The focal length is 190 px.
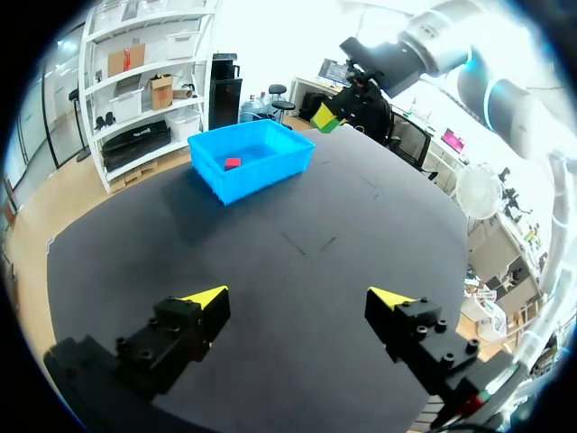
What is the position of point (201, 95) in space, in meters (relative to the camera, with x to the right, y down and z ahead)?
(-0.888, -1.166, 1.312)

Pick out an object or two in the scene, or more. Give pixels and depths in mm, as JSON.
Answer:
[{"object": "box", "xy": [270, 167], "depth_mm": 337}]

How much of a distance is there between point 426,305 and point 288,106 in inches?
95.49

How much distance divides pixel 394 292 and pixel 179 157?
6.254ft

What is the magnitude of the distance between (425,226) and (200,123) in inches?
77.17

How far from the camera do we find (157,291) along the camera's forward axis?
0.627ft

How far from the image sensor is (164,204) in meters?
0.288

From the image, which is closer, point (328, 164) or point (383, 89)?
point (383, 89)

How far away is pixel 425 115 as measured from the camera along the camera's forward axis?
2.054 m

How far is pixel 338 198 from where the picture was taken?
398mm

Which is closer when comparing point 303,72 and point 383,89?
point 383,89

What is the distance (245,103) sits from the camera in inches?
72.60

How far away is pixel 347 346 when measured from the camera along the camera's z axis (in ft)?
0.663

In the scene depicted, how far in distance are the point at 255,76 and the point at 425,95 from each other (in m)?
2.457

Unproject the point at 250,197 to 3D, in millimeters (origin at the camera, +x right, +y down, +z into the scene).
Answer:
(-87, -44, 344)

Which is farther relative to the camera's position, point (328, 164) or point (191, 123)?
point (191, 123)

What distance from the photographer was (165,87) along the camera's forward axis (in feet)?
2.931

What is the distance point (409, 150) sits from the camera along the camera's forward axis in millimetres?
1403
